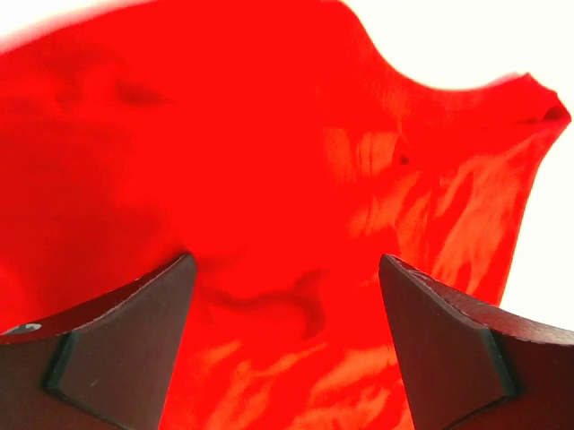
Work out how far the gripper fingertips are from the red cloth seen at (296, 188). In cm, please. About 3.9 cm
